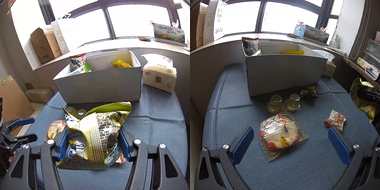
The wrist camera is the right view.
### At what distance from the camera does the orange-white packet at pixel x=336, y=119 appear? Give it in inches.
Estimated at 8.3 in.

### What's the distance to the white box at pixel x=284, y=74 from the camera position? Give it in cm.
The white box at pixel x=284, y=74 sits about 26.0 cm away.

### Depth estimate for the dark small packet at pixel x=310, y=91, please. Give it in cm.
Looks like 27.0 cm.

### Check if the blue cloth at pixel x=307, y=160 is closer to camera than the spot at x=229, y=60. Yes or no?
Yes

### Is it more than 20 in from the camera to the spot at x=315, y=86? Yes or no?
No

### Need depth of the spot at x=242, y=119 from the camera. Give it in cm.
19.3 cm.

